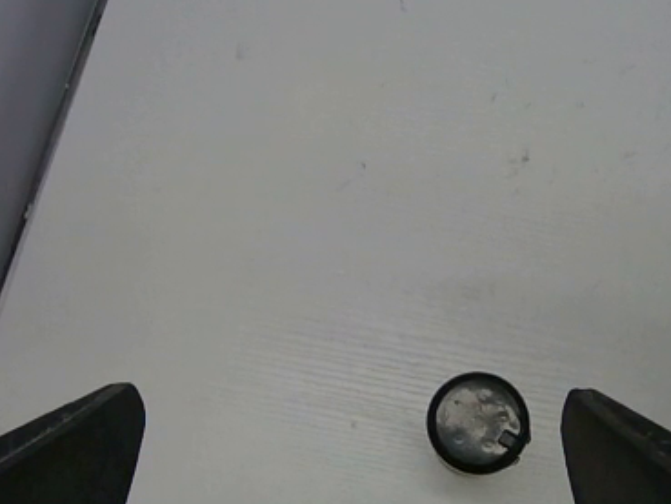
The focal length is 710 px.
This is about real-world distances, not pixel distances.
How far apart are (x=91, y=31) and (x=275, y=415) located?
1.000 feet

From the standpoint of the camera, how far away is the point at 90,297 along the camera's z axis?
0.426 meters

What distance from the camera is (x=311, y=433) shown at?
0.381m

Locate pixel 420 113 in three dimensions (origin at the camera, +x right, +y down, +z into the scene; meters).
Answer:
(0.052, -0.082, 0.435)

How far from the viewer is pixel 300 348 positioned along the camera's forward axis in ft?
1.304

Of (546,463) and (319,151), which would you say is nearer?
(546,463)

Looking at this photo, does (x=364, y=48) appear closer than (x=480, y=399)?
No

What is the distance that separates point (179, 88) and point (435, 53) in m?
0.162

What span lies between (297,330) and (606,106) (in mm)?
224

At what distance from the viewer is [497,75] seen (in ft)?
1.431

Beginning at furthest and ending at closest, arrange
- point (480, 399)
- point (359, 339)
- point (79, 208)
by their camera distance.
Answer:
point (79, 208)
point (359, 339)
point (480, 399)

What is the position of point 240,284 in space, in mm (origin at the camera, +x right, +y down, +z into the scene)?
(-54, 20, 415)

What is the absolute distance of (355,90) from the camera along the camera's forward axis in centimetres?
44.7

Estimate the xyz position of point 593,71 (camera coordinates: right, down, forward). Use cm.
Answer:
(15.5, -10.8, 42.8)

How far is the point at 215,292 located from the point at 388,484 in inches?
5.81

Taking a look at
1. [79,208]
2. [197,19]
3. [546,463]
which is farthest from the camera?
[197,19]

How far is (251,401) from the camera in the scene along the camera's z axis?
1.284 feet

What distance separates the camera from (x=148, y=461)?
0.389 metres

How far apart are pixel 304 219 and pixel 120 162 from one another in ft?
0.404

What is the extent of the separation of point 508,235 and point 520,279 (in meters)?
0.027

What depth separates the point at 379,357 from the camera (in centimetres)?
39.0

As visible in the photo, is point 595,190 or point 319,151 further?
point 319,151

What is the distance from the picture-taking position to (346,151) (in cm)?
43.4
